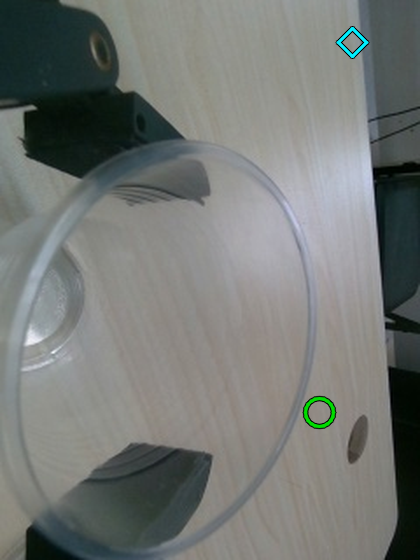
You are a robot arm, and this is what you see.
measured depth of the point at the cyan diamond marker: 28.5cm.
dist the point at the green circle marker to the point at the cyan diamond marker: 28.6cm.
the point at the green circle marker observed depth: 30.8cm.
